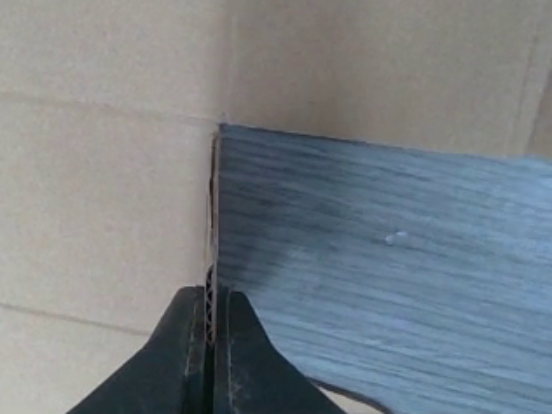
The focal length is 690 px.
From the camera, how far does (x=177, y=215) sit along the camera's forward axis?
0.553ft

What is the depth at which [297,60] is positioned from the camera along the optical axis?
0.488ft

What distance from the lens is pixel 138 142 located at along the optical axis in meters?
0.16

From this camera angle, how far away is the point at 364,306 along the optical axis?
0.561 feet

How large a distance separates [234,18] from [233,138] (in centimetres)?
2.7

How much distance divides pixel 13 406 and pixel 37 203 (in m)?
0.07

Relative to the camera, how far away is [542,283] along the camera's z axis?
16.1 cm

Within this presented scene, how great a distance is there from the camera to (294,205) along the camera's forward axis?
0.534 feet

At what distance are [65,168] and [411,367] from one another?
10.1cm

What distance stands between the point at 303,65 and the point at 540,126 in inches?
2.00

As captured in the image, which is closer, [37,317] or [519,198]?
[519,198]

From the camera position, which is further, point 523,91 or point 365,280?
point 365,280

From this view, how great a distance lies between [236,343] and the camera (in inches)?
4.22

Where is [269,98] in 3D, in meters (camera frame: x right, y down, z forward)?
(-0.002, -0.024, 0.153)

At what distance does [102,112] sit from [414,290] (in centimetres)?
8.6

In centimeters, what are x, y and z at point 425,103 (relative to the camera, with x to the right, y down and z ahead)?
(3.1, -2.2, 14.9)

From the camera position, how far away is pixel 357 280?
16.8cm

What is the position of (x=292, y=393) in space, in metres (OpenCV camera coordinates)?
(0.002, 0.024, 0.088)

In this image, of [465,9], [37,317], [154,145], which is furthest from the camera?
[37,317]

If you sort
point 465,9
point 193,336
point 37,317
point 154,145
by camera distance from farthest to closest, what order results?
point 37,317 → point 154,145 → point 465,9 → point 193,336

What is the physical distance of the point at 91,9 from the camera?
15.1cm

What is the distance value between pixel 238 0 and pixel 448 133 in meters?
0.05
